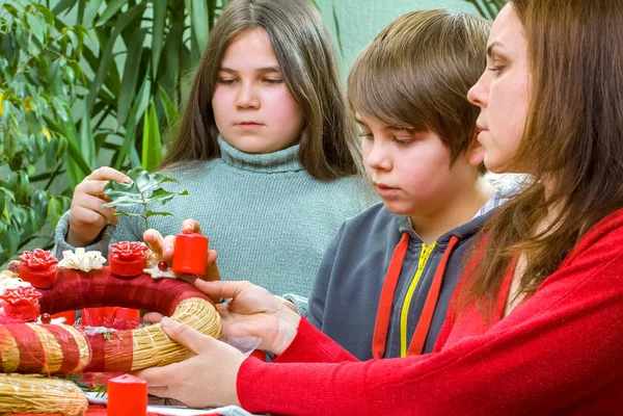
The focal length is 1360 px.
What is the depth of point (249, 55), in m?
2.251
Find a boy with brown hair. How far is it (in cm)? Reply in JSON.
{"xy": [412, 188], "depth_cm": 180.9}
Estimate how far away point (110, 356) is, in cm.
147.5
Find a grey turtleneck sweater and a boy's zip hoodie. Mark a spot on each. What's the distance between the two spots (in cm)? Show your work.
Grey turtleneck sweater: pixel (250, 216), depth: about 228.5 cm
Boy's zip hoodie: pixel (373, 284), depth: about 192.1 cm
Difference across the image: about 21.2 cm
Depth difference = 228.5 - 192.1 = 36.4 cm
Straight-line distance = sqrt(difference across the image^2 + depth difference^2) = sqrt(21.2^2 + 36.4^2) = 42.1 cm
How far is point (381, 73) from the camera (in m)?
1.849
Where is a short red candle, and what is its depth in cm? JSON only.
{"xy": [190, 254], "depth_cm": 164.5}
